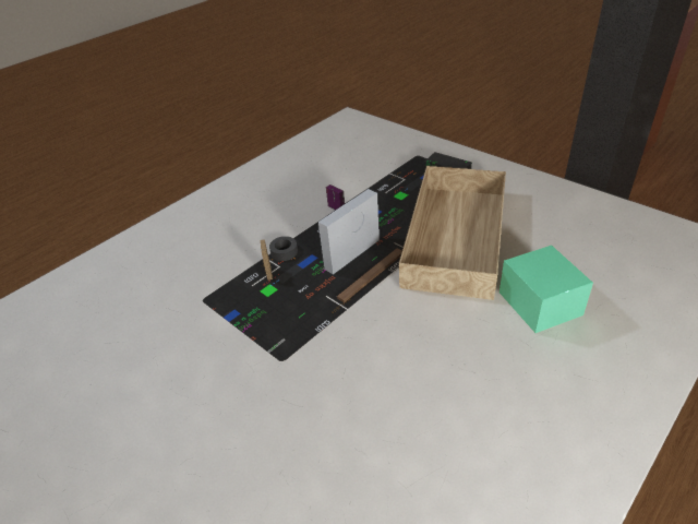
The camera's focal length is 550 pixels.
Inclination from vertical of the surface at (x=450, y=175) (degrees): 0
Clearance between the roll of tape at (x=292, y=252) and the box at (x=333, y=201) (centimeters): 13.4
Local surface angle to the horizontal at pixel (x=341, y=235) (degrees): 90
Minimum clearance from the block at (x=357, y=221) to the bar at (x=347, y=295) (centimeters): 4.7
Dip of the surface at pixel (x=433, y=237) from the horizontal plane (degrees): 0
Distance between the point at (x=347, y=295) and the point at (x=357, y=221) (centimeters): 14.0
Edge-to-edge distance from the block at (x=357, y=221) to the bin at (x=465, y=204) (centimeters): 6.3
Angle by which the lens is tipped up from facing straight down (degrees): 49
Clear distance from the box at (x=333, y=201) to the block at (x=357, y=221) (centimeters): 10.0
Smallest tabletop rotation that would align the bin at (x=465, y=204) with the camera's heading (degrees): 18
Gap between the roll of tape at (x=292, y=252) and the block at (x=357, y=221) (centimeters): 7.2
